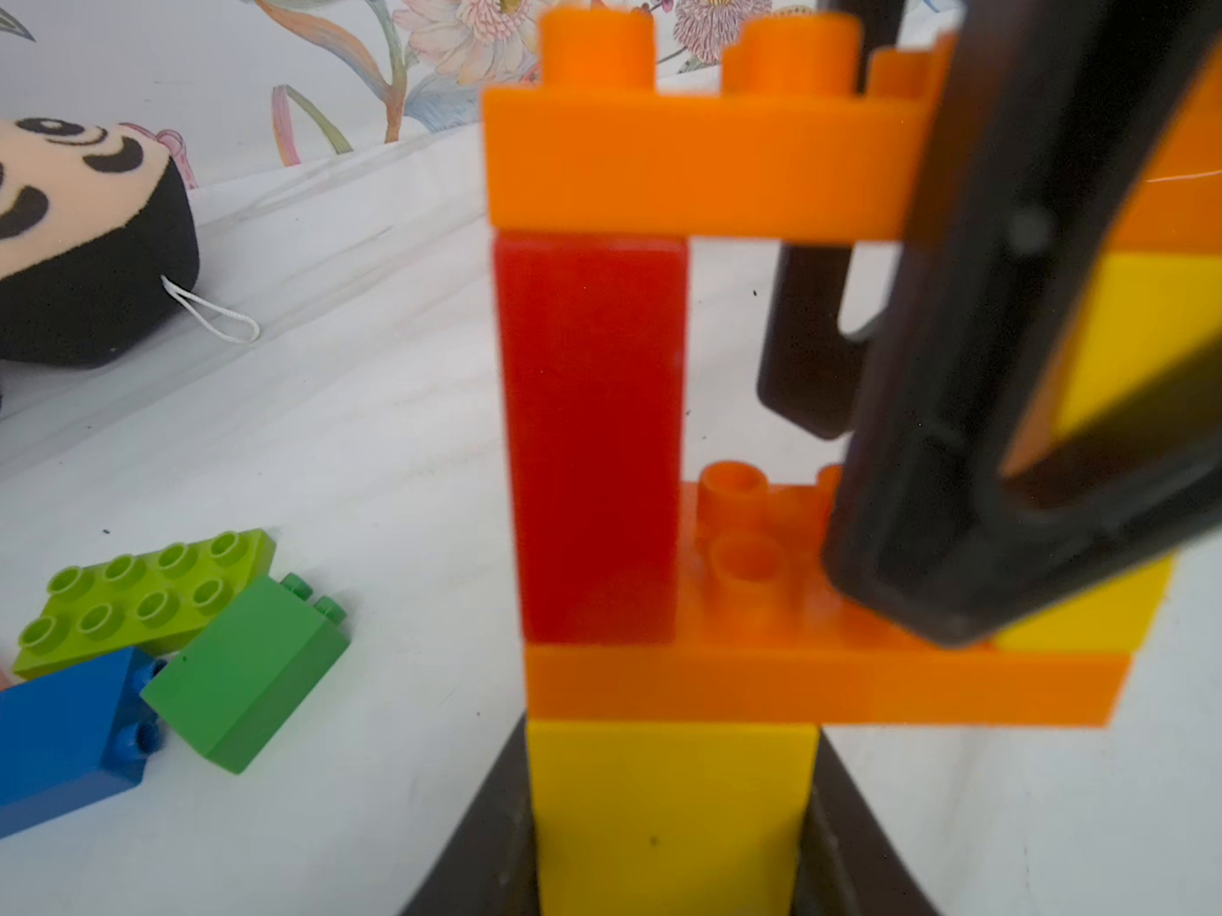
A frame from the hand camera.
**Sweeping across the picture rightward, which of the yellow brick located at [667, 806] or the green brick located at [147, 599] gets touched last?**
the yellow brick

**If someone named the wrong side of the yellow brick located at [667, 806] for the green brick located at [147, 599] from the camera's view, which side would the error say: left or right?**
right

